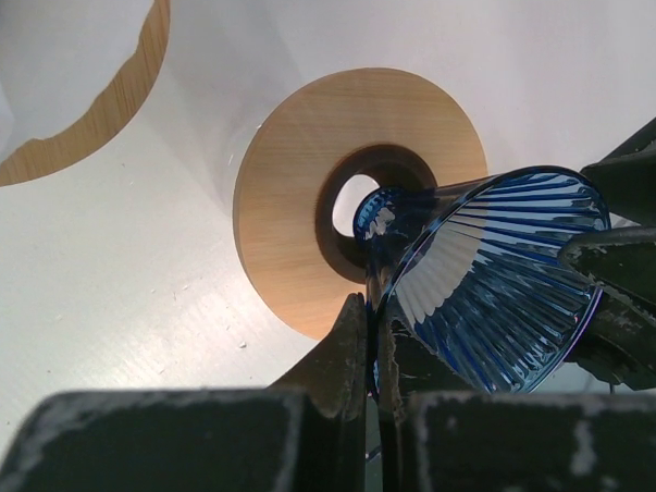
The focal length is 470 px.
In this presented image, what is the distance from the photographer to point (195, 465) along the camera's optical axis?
0.032m

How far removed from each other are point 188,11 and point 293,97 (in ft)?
0.493

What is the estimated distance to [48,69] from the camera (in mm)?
94

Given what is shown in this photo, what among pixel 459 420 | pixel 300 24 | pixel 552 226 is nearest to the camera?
pixel 459 420

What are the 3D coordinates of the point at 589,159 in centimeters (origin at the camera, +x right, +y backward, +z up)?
(26.3, -44.3, 8.7)

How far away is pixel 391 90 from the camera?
0.601 ft

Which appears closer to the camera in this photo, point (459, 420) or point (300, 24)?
point (459, 420)

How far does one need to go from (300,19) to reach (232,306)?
199 mm

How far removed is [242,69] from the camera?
0.299m

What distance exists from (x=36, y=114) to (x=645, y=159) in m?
0.181

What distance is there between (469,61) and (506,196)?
0.256 metres

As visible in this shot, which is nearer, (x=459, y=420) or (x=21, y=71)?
(x=459, y=420)

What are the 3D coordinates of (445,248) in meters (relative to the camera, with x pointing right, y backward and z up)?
(0.046, -0.179, -0.001)

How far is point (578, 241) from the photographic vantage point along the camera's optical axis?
0.476 feet

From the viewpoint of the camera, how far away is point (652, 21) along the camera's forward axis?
1.402 ft

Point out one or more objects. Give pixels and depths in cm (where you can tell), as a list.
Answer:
- blue ribbed dripper (493, 288): 17.5 cm
- wooden ring (286, 191)

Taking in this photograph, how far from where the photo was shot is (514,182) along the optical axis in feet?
0.439

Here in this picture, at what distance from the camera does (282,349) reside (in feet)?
1.199
